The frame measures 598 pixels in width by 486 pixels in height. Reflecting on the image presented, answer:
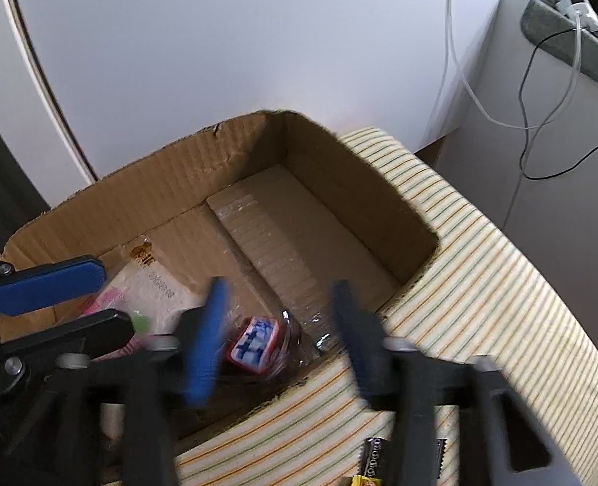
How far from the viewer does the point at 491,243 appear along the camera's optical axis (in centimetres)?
23.1

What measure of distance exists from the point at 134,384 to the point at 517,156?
2.067 feet

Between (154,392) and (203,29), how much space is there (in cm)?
19.9

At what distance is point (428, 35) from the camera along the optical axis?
28.1 centimetres

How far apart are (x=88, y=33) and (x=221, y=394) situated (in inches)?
8.95

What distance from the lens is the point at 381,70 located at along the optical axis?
28.5 cm

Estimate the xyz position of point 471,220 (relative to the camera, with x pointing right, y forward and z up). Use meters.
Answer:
(0.159, 0.244, 0.016)

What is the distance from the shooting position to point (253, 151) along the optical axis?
0.789 feet

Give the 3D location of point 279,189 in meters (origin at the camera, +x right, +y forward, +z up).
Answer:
(-0.016, 0.250, 0.045)

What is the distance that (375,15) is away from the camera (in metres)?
0.219

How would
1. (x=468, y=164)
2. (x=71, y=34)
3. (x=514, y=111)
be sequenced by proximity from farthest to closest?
(x=468, y=164), (x=514, y=111), (x=71, y=34)

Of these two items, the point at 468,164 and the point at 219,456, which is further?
the point at 468,164

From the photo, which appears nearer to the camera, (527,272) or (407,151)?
(527,272)

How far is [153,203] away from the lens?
212mm

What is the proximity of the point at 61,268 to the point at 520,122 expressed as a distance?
0.632 m

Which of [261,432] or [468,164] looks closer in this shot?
[261,432]

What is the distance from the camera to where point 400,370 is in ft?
0.229

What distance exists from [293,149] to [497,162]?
18.97 inches

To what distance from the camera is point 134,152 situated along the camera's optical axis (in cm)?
18.9

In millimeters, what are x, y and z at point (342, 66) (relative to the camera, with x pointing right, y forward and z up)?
(44, 250, 166)

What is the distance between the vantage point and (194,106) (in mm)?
194

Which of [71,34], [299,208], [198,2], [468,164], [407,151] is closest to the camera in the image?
[71,34]

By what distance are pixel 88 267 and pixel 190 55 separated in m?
0.148
